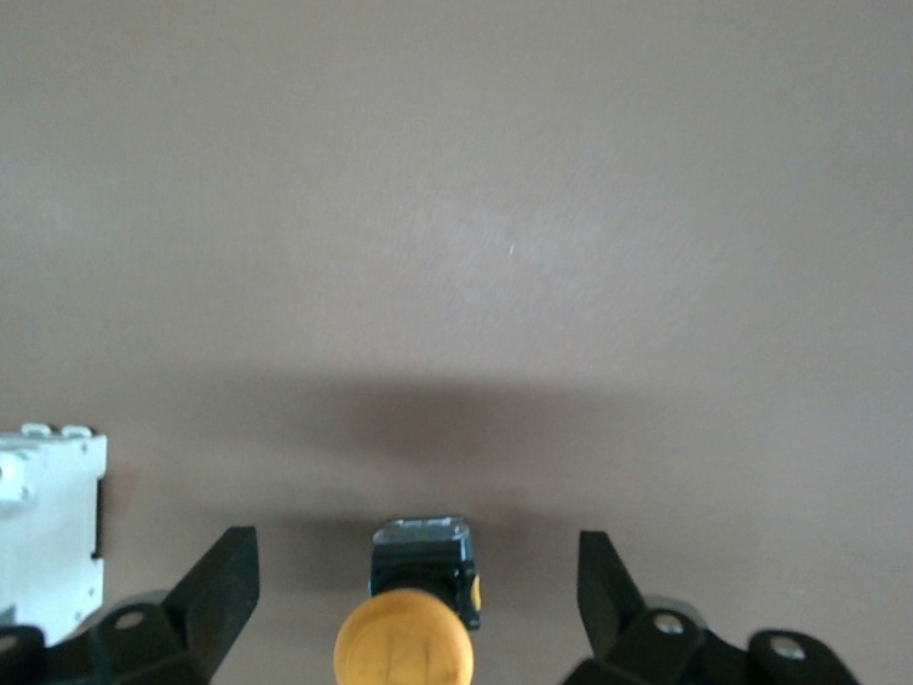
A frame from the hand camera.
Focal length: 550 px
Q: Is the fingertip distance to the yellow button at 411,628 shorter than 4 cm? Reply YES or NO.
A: YES
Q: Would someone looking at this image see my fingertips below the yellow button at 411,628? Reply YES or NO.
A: NO
